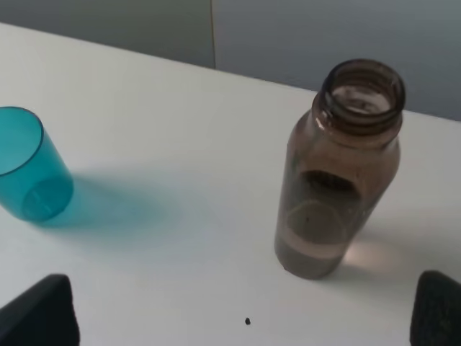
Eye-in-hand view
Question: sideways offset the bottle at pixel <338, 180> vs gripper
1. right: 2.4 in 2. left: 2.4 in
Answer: 1

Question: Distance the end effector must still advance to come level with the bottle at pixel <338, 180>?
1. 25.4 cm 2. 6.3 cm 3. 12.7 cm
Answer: 3

